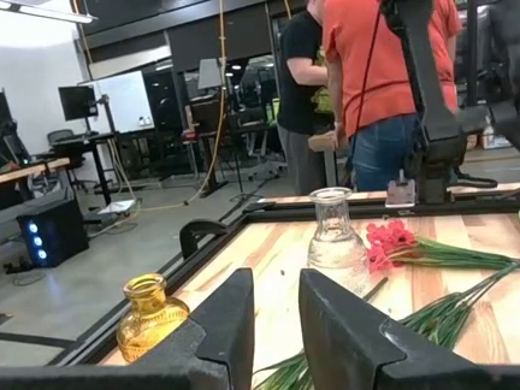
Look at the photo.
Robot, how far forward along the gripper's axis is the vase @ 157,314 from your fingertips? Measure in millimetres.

180 mm.

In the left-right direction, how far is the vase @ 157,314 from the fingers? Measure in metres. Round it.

Left: 0.08 m.

